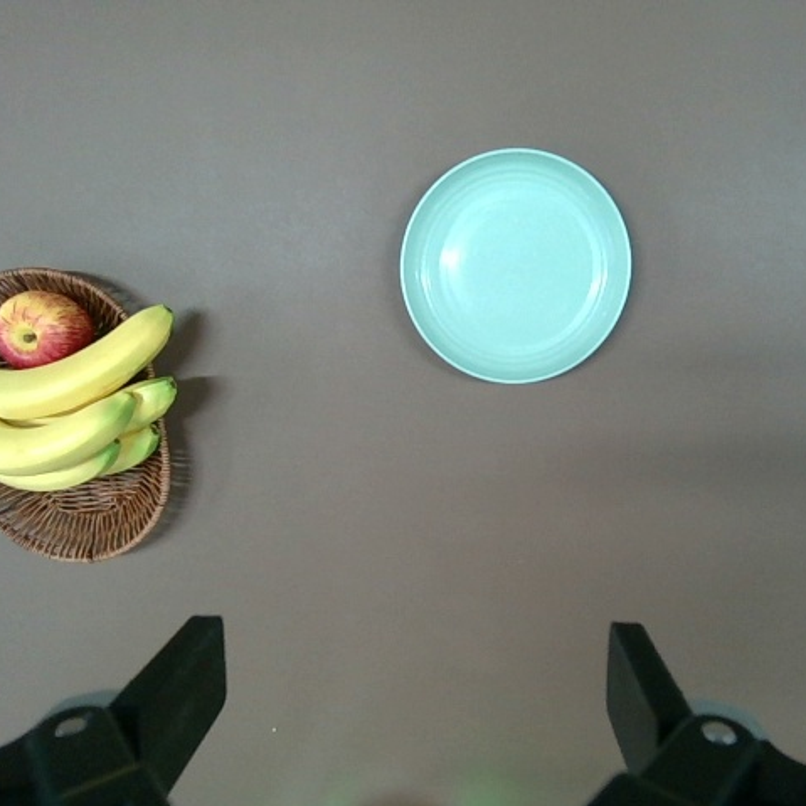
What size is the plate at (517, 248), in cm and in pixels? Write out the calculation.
Actual size ≈ 20.0 cm
Edges: (516, 148), (516, 382)
Apparent size = 382 - 148 = 234 px
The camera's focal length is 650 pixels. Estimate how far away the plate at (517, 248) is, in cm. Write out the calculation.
Depth = focal length * actual size / apparent size = 650 * 20.0 / 234 = 55.6 cm
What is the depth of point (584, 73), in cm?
55.2
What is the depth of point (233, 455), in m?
0.630
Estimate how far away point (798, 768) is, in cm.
10.3
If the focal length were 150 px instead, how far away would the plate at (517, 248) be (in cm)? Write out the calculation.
Depth = focal length * actual size / apparent size = 150 * 20.0 / 234 = 12.8 cm
